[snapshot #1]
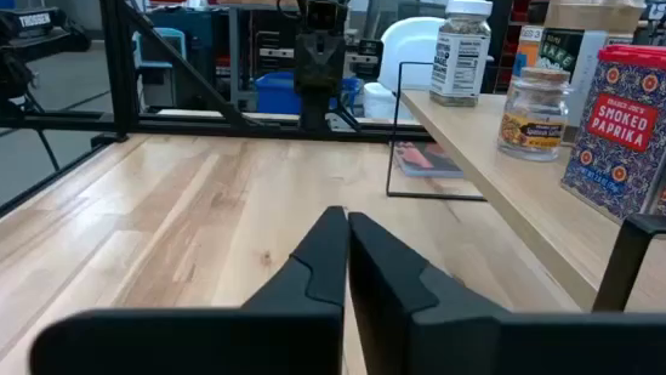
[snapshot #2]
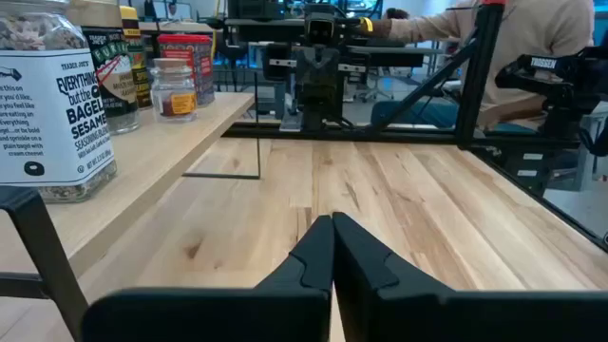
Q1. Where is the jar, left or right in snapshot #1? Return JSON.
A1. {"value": "right"}

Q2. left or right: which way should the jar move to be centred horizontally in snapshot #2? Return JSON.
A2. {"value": "right"}

